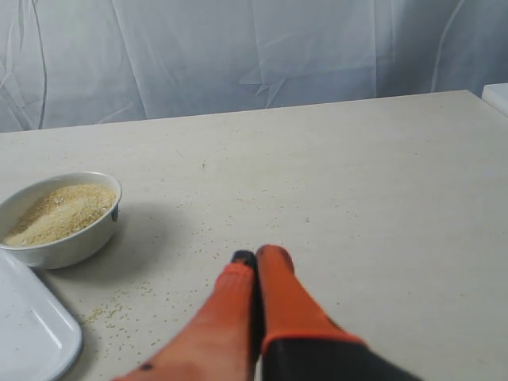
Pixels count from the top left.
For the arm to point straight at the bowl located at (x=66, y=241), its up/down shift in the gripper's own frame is 0.10 m down.
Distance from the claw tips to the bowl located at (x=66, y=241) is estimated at 0.27 m.
